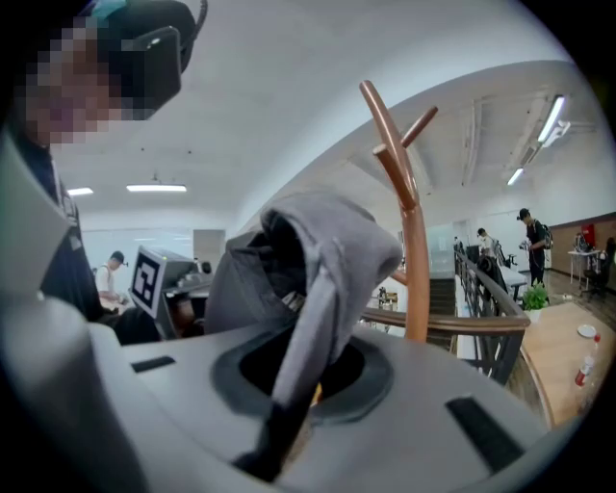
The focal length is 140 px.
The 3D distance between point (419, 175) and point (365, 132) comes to 4.28 meters.
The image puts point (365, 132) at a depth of 0.83 meters.
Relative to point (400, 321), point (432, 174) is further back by 2.76 meters.
